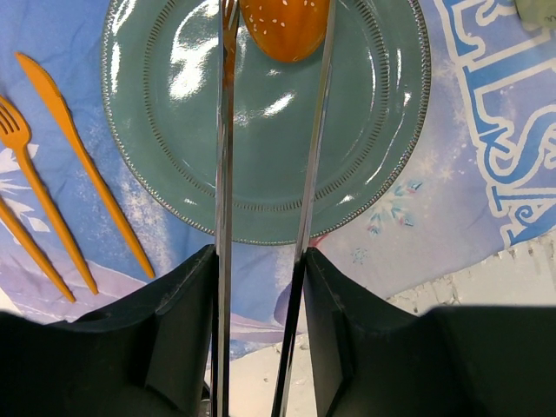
1. From where this photo was taken, how far away is the sesame bun at pixel 286,25? [millimetres] Number only.
186
2. Identify whichever of the green plate at pixel 260,138 and the point at 295,395 lies farther from the camera.
point at 295,395
3. Tell me the distance between the camera and the point at 263,254. [millimetres] Number only.
285
4. How far is the green plate at pixel 260,138 from the sesame bun at pixel 286,25? [millimetres] Number only.
81
5. Tell me the distance between the point at 191,129 and the point at 392,241. [millimetres] Number only.
183
6. Depth reading at the point at 79,235? [millimetres] Number only.
275
